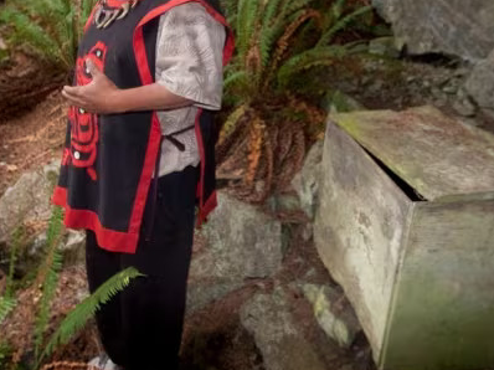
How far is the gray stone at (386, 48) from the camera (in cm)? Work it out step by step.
Edge pixels: (368, 44), (403, 47)
Actual span ≈ 26.5 cm
Apparent span = √((403 − 368)² + (47 − 44)²) = 35 px
Focal length ≈ 440 px
Depth = focal length × actual span ÷ apparent span = 440 × 26.5 ÷ 35 = 333.1 cm
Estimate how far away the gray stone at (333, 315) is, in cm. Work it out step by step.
Edge pixels: (314, 283), (347, 347)
Actual span ≈ 33.7 cm
Apparent span = √((347 − 314)² + (347 − 283)²) = 72 px
Depth = focal length × actual span ÷ apparent span = 440 × 33.7 ÷ 72 = 205.9 cm
